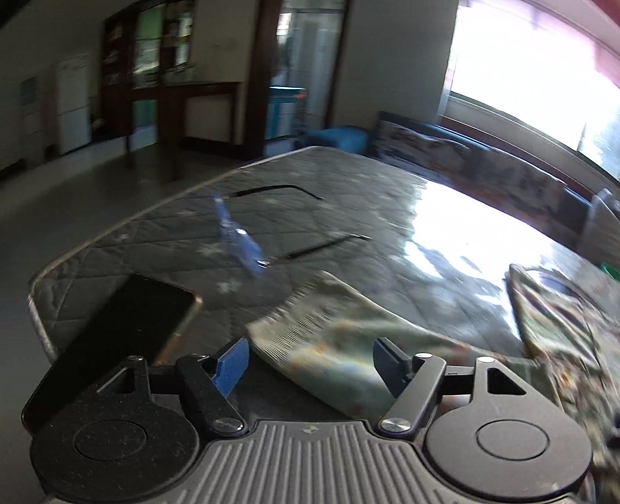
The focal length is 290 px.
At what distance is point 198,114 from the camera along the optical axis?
2749 mm

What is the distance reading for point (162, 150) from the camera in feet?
10.017

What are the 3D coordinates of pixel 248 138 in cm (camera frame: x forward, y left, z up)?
(280.6, 68.7, 141.6)

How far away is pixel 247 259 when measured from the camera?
286mm

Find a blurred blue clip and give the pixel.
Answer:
(240, 240)

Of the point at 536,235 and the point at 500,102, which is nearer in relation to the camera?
the point at 536,235

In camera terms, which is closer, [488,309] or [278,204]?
[488,309]

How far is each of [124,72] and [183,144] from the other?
180.9 centimetres

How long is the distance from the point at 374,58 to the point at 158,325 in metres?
2.434

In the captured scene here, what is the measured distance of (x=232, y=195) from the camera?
39.8 cm

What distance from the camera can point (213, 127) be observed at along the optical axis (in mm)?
2805

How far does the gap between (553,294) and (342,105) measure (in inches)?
90.23

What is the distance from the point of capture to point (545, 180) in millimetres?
1427

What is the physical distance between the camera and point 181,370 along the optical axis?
83mm

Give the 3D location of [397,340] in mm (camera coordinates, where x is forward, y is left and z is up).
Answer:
(231, -72, -59)

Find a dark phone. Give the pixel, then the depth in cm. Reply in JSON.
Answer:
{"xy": [128, 333], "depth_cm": 18.2}

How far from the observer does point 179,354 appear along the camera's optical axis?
0.616 feet

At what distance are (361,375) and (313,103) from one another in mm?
3980
